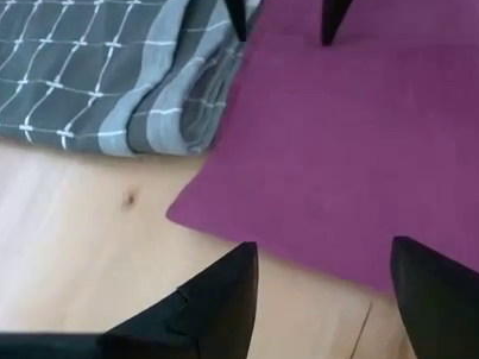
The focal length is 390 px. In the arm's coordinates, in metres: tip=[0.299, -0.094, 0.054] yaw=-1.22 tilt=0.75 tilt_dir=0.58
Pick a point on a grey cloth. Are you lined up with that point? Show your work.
Grey cloth: pixel (71, 62)
Going straight down, the gripper lands at: (343, 290)
Offset right in the image ≈ -0.168 m
Offset up in the image ≈ 0.151 m
Image right, in the arm's axes = (cos(yaw), sin(yaw)) = (cos(-1.22), sin(-1.22)) = (0.344, -0.939)
Image up, in the arm's axes = (-sin(yaw), cos(yaw)) = (0.939, 0.344)
Move = offset right · image right + offset up · image up = -0.168 · (0.344, -0.939) + 0.151 · (0.939, 0.344) = (0.084, 0.210) m
Goal = tip + move = (0.299, -0.094) + (0.084, 0.210) = (0.383, 0.116) m
Length of the move = √(0.084² + 0.210²) = 0.226 m
Lined up (within 0.02 m)? 0.226 ≥ 0.02, so no
